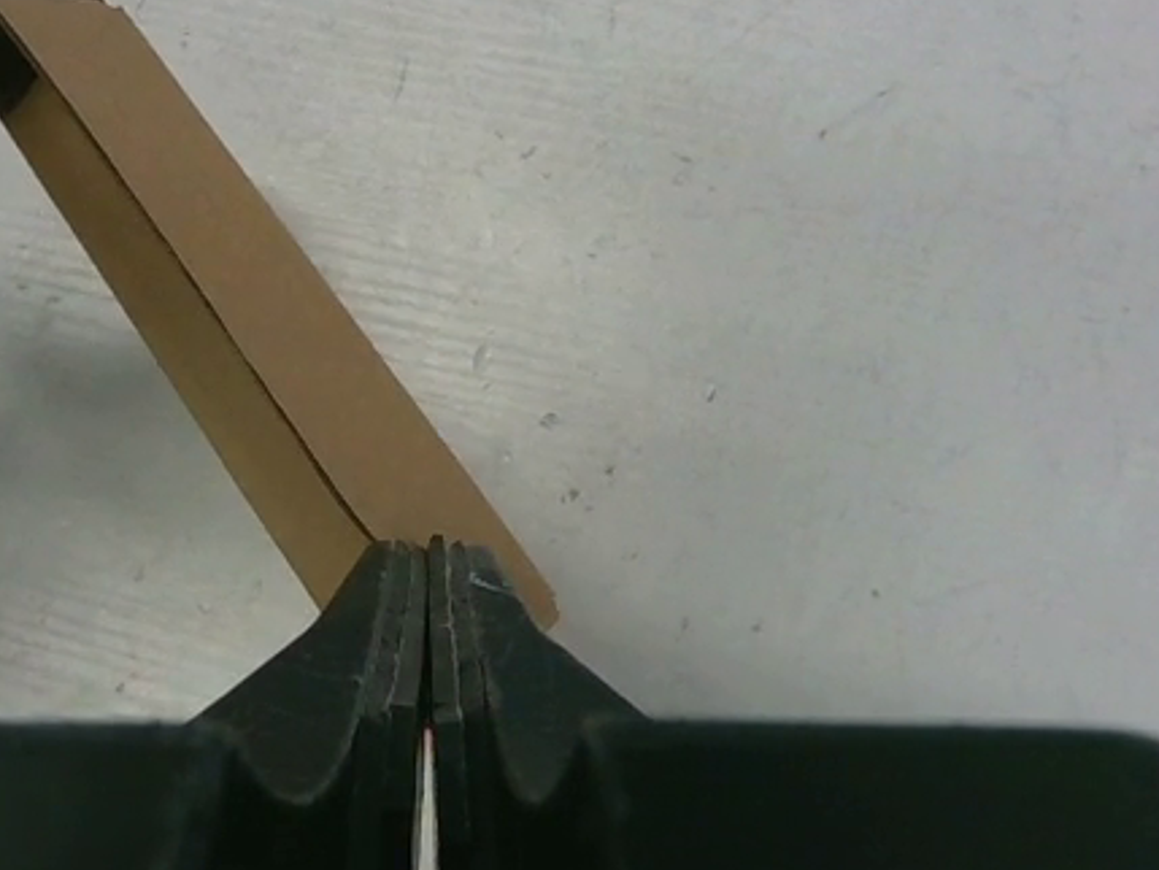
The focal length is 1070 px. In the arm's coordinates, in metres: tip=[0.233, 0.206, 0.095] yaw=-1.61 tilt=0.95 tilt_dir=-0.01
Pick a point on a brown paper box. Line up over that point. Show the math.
Brown paper box: at (339, 460)
Spot straight below the gripper: (412, 524)
Gap right in the picture ~ -0.010 m
Gap up in the picture ~ 0.009 m
Picture right, in the arm's axes = (cos(yaw), sin(yaw)) = (cos(-1.61), sin(-1.61)) = (-0.039, -0.999)
Picture up, in the arm's axes = (-sin(yaw), cos(yaw)) = (0.999, -0.039)
Move = gap right * picture right + gap up * picture up = -0.010 * (-0.039, -0.999) + 0.009 * (0.999, -0.039) = (0.009, 0.010) m
Target = tip + move = (0.233, 0.206) + (0.009, 0.010) = (0.242, 0.216) m
Distance to move = sqrt(0.009**2 + 0.010**2) = 0.013 m
Lined up before moving (within 0.02 m)? 0.013 < 0.02, so yes
